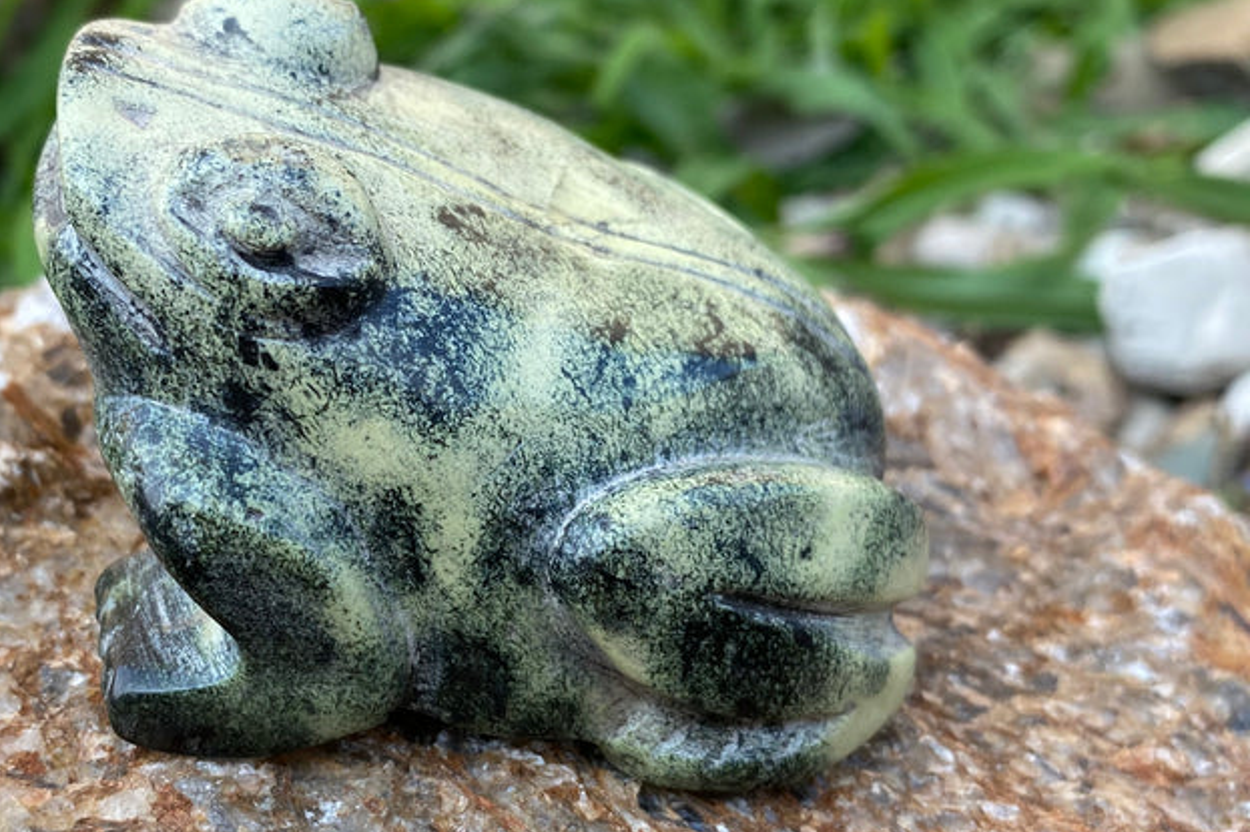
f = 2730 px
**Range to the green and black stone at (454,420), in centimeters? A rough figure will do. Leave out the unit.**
20

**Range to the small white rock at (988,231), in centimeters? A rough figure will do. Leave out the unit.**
36

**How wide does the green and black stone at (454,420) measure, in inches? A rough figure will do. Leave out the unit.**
2

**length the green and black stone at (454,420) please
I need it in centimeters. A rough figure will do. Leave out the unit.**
8

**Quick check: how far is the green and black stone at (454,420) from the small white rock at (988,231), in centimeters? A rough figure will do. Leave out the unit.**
18

